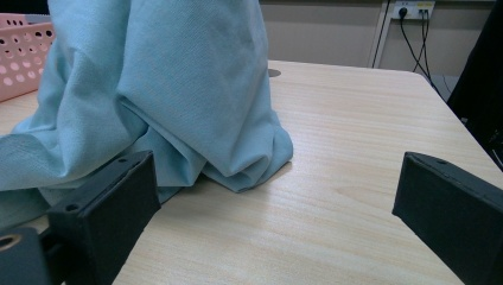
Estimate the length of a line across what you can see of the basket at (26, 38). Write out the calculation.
Physical size ≈ 9.1 cm
Edges: (27, 23), (27, 92)
Size in the image = 92 - 23 = 69 px
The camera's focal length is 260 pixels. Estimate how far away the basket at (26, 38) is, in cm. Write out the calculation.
Distance = focal length · physical size / size in the image = 260 · 9.1 / 69 = 34.3 cm
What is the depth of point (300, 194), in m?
0.207
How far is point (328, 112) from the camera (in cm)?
32.3
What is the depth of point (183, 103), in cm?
16.5
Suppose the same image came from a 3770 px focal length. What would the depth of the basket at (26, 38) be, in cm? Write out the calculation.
Distance = focal length · physical size / size in the image = 3770 · 9.1 / 69 = 497.2 cm
